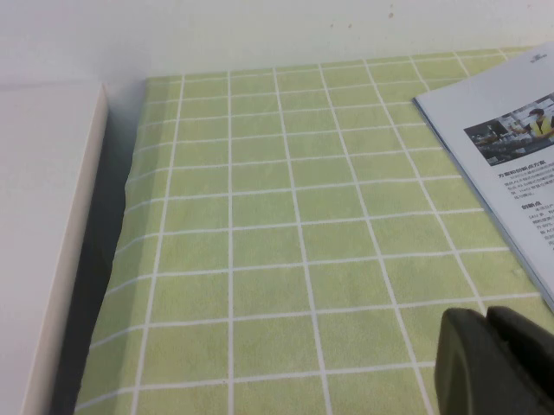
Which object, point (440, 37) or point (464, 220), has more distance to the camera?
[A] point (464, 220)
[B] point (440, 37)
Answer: B
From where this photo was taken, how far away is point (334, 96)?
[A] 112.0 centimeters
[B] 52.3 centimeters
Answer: B
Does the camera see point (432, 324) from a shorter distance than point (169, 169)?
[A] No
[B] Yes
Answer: B
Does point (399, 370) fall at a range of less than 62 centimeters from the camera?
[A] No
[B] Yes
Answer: B
